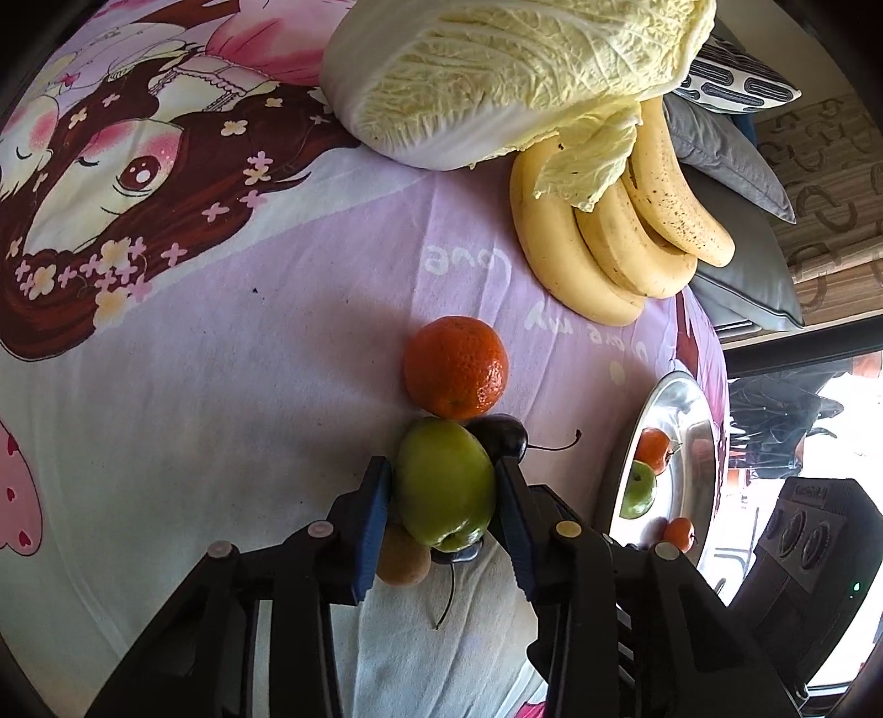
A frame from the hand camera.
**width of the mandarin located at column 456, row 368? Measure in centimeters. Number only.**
3.9

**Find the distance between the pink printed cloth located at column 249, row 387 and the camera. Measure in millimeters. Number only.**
103

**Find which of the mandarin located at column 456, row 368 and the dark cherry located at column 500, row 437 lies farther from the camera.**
dark cherry

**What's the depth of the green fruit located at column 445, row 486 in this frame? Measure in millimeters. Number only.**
103

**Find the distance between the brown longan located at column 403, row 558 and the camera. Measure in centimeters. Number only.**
10.8

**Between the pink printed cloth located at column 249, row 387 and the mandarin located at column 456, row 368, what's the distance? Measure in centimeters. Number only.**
7.2

